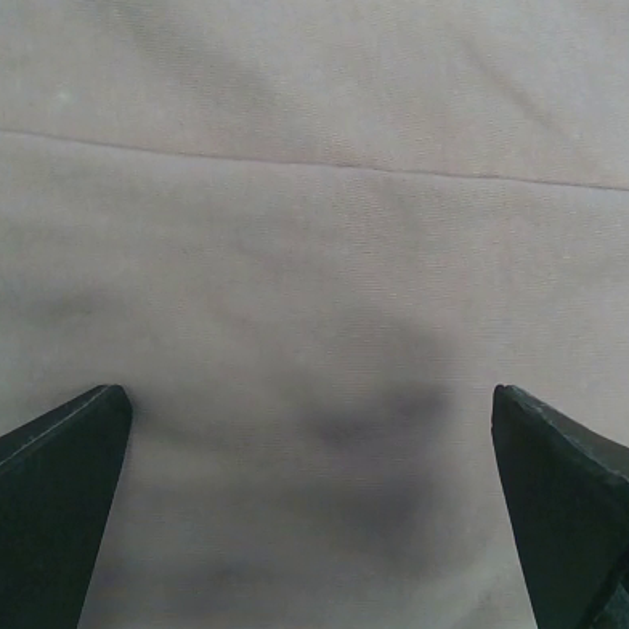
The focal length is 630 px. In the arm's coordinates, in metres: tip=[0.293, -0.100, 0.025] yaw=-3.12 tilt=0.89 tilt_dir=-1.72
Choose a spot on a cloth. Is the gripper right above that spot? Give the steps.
Cloth: pixel (332, 228)
Where the gripper would land: (298, 392)
Error right in the image ≈ 0.008 m
Error up in the image ≈ 0.043 m
Image right, in the arm's axes = (cos(yaw), sin(yaw)) = (cos(-3.12), sin(-3.12)) = (-1.000, -0.022)
Image up, in the arm's axes = (-sin(yaw), cos(yaw)) = (0.022, -1.000)
Move = error right · image right + error up · image up = 0.008 · (-1.000, -0.022) + 0.043 · (0.022, -1.000) = (-0.007, -0.043) m
New position = tip + move = (0.293, -0.100) + (-0.007, -0.043) = (0.286, -0.143) m
Length of the move = √((-0.007)² + (-0.043)²) = 0.044 m
Lined up (within 0.02 m)? 0.044 ≥ 0.02, so no
